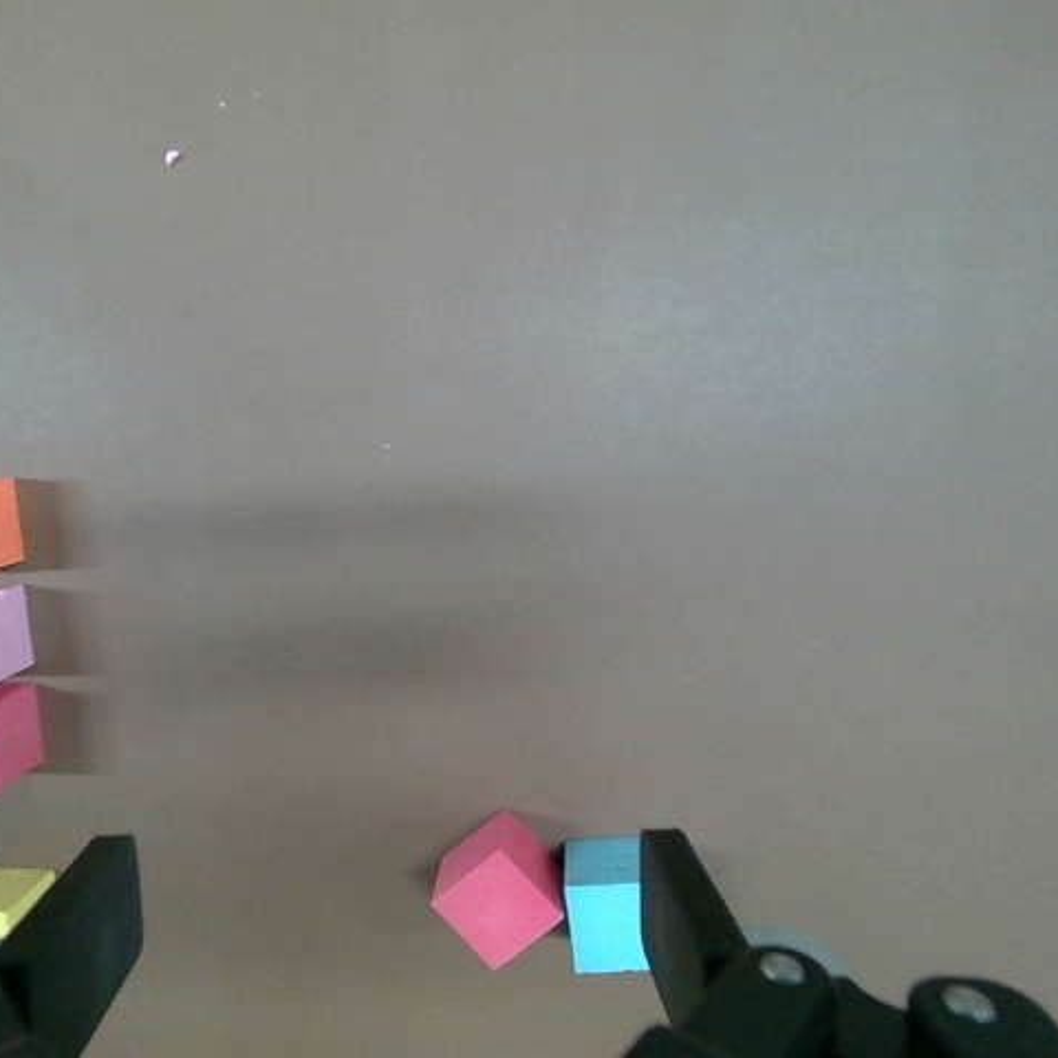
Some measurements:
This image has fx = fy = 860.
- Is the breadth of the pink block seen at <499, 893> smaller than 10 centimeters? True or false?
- true
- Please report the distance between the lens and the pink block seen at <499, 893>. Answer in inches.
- around 20.7 inches
